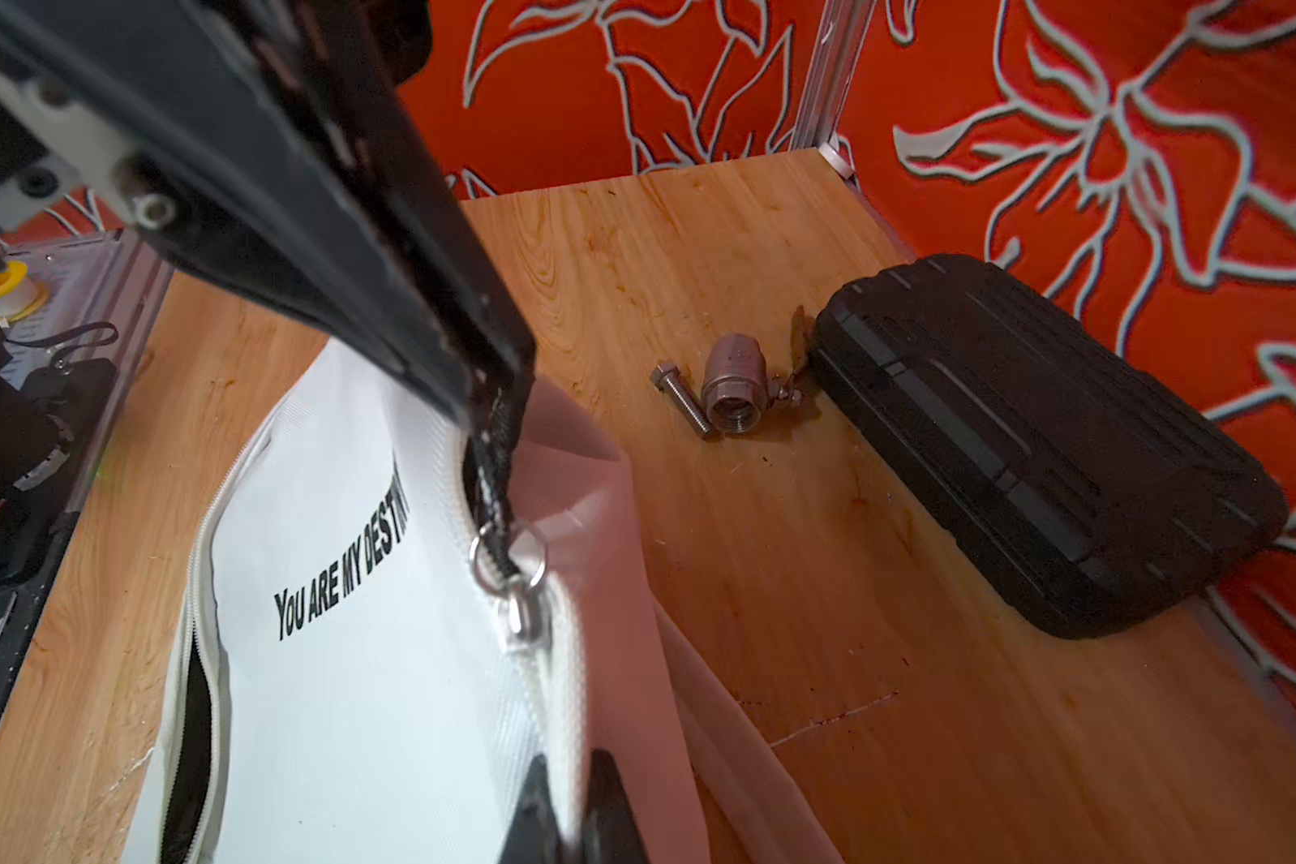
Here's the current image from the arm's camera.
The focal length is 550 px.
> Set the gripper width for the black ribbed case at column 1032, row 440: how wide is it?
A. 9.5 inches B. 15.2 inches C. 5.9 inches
C.
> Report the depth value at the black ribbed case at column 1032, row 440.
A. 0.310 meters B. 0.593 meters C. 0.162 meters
A.
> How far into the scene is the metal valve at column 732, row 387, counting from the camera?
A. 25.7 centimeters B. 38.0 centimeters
B.
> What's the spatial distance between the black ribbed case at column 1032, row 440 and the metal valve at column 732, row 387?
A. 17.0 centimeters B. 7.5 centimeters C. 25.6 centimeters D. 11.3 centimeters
A.
